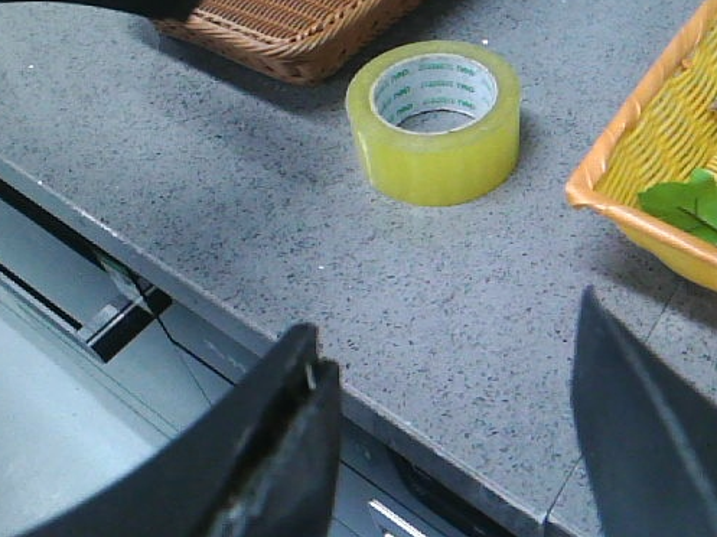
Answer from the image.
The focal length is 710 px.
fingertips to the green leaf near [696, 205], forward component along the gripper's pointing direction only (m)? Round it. 0.24 m
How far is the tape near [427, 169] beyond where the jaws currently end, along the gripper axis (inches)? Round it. 12 in
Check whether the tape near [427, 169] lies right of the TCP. no
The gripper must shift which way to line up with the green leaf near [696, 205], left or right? right
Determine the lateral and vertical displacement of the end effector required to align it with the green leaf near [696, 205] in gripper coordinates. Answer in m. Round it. right 0.13 m / down 0.07 m
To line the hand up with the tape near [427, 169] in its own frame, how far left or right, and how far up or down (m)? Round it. left 0.01 m / down 0.07 m
